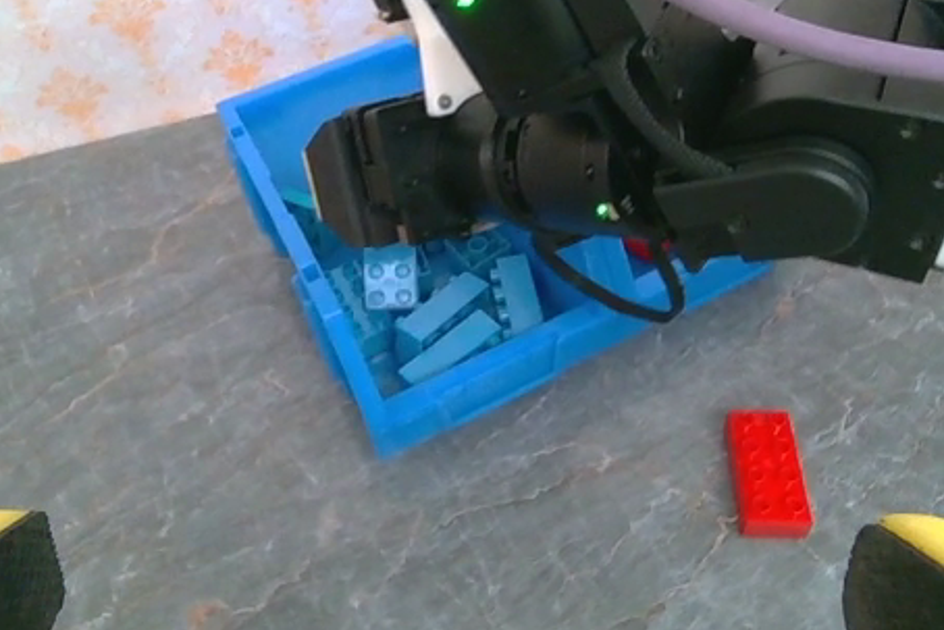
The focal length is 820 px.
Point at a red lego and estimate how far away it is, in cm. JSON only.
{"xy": [774, 508], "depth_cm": 40.3}
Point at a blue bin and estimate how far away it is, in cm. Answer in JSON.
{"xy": [271, 123], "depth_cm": 54.0}
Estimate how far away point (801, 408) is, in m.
0.46
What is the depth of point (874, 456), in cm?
43.6
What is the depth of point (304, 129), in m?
0.55
